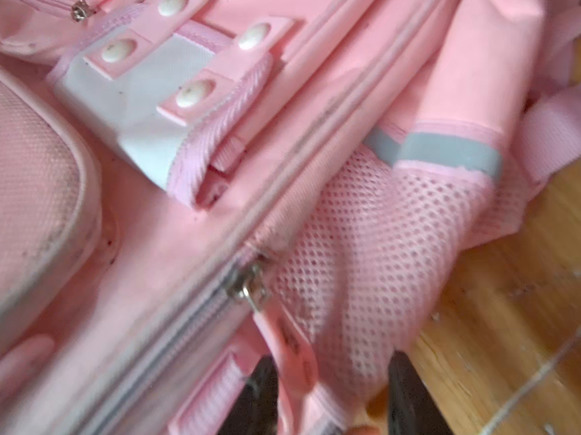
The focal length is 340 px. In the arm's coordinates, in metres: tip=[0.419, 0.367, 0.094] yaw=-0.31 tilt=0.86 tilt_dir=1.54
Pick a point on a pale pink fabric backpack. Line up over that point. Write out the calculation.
Pale pink fabric backpack: pixel (208, 123)
Where the gripper would land: (343, 362)
Error right in the image ≈ -0.040 m
Error up in the image ≈ 0.072 m
Image right, in the arm's axes = (cos(yaw), sin(yaw)) = (cos(-0.31), sin(-0.31)) = (0.952, -0.305)
Image up, in the arm's axes = (-sin(yaw), cos(yaw)) = (0.305, 0.952)
Move = error right · image right + error up · image up = -0.040 · (0.952, -0.305) + 0.072 · (0.305, 0.952) = (-0.016, 0.081) m
New position = tip + move = (0.419, 0.367) + (-0.016, 0.081) = (0.403, 0.448) m
Length of the move = √((-0.016)² + 0.081²) = 0.083 m
Lined up already (within 0.02 m)? 0.083 ≥ 0.02, so no
